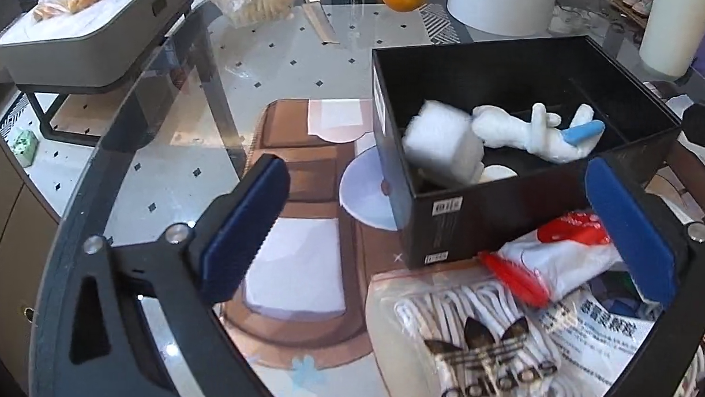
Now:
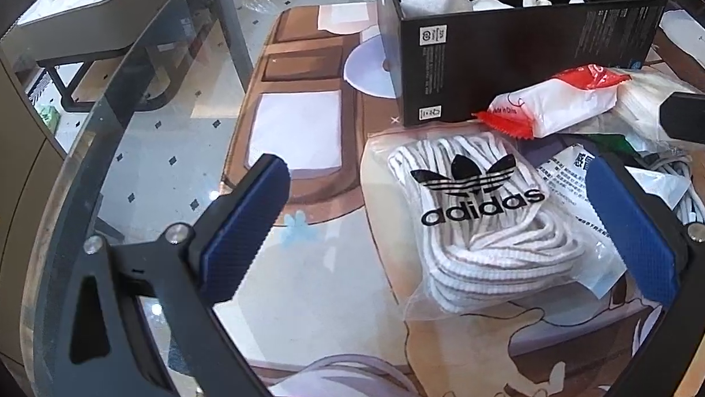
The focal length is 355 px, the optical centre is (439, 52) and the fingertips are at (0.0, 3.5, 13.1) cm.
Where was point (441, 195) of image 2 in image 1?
[458, 370]
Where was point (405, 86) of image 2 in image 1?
[413, 240]
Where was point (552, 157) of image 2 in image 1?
[560, 303]
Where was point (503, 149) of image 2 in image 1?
[514, 309]
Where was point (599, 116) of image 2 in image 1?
[610, 267]
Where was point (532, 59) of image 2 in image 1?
[544, 210]
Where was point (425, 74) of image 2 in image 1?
[435, 233]
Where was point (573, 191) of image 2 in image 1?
[579, 337]
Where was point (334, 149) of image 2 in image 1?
[336, 290]
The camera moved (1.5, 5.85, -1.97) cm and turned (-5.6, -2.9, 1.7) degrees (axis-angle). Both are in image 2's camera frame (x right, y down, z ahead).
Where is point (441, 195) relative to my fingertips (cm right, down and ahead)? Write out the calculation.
Match in image 1: (458, 370)
Lens distortion: too large to triangulate
Depth by eye ≈ 12.7 cm
Right of the camera ≈ 0.1 cm
Down from the camera ≈ 5.4 cm
From the fingertips = (right, down, depth) − fingertips = (0.1, 5.4, 12.7) − (0.0, 3.5, 13.1) = (0.1, 1.9, -0.4) cm
Between the fingers? maybe
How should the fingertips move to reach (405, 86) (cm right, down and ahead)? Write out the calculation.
Match in image 1: (413, 240)
Lens distortion: too large to triangulate
Depth by eye ≈ 17.8 cm
Right of the camera = (x − centre x) × depth / focal length = (405 − 439) × 17.8 / 355 = -1.7 cm
Down from the camera = (y − centre y) × depth / focal length = (86 − 52) × 17.8 / 355 = 1.7 cm
From the fingertips = (right, down, depth) − fingertips = (-1.7, 1.7, 17.8) − (0.0, 3.5, 13.1) = (-1.7, -1.8, 4.7) cm
Between the fingers? no
